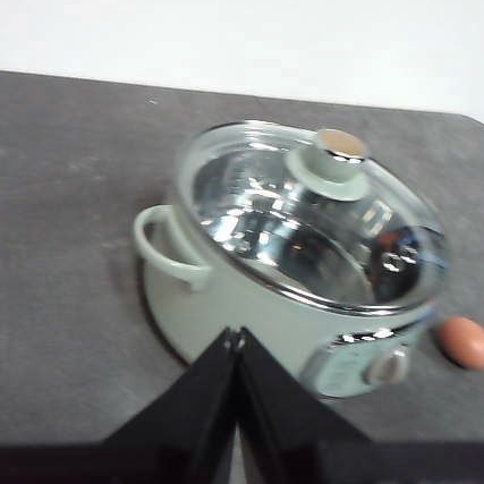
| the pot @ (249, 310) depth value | 347 mm |
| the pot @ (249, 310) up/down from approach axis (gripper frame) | down: 94 mm |
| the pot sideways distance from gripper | right: 10 mm |
